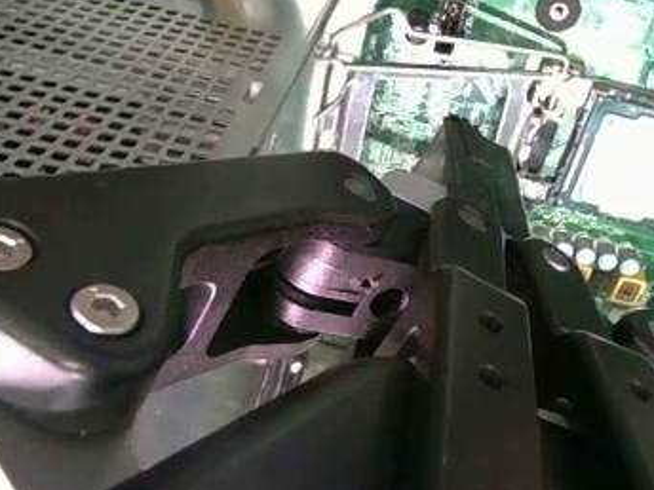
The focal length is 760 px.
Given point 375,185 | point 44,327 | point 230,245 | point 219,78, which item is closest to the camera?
point 44,327

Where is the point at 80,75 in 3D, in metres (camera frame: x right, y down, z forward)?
(-0.049, -0.034, 0.155)

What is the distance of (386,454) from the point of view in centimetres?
7.8

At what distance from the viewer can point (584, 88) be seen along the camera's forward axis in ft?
0.666

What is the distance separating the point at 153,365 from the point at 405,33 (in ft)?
0.504

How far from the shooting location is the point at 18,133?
0.139 metres

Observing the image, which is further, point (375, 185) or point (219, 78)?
point (219, 78)

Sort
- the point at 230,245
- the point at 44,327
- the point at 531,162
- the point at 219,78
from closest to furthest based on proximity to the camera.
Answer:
the point at 44,327, the point at 230,245, the point at 219,78, the point at 531,162

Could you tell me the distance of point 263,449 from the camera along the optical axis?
7.3cm

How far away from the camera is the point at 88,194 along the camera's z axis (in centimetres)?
8.8

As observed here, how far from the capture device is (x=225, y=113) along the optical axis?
0.153 metres

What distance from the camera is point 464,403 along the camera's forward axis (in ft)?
0.256

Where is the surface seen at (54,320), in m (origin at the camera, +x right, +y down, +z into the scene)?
(-0.025, 0.007, 0.071)

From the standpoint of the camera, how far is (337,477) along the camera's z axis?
0.073m

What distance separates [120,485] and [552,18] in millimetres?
170

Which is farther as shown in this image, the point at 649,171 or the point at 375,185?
the point at 649,171

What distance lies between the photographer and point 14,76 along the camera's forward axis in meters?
0.150

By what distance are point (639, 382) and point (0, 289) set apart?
0.247 feet

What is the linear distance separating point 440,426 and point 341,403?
12mm

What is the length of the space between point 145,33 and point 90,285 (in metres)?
0.110

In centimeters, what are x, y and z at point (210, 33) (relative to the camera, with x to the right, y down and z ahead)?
(-2.7, -4.9, 17.8)

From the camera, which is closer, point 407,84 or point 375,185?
point 375,185
